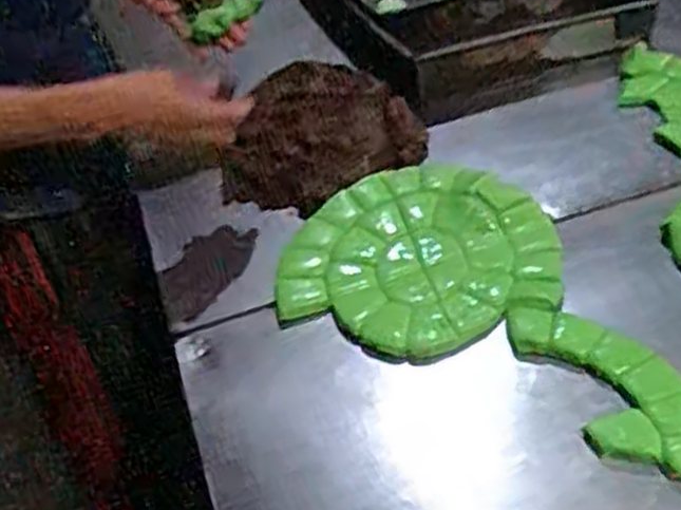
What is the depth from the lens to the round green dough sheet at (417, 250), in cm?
83.9
